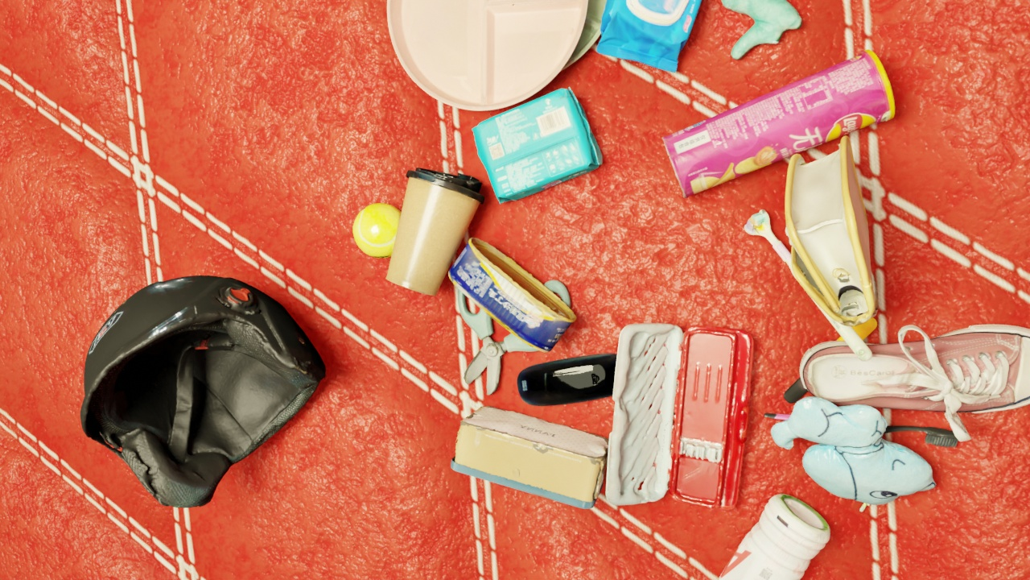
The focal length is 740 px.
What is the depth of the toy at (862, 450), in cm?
74.2
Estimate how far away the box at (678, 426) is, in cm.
80.1
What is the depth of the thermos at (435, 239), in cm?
83.8
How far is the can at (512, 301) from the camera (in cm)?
81.6
